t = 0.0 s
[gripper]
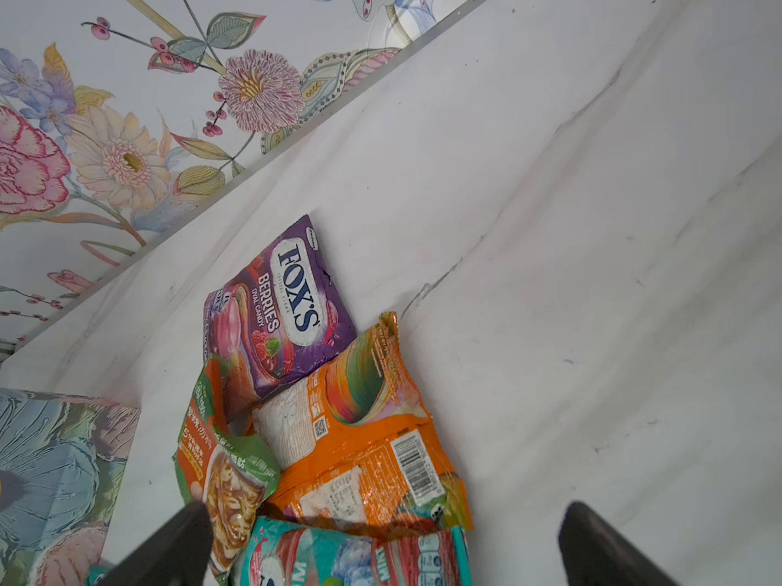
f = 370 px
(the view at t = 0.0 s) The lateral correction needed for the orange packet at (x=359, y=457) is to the left.
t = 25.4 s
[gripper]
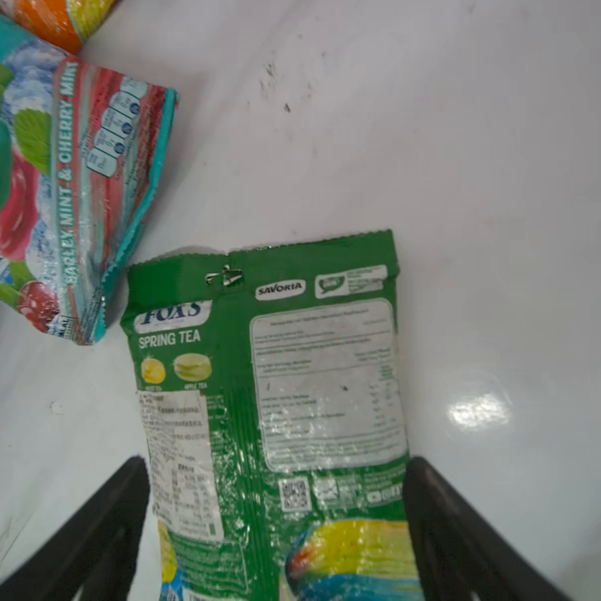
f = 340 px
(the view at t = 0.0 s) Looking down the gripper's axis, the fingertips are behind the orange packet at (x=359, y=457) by 0.101 m.
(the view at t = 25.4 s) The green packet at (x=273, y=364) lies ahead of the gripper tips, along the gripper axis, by 0.045 m.
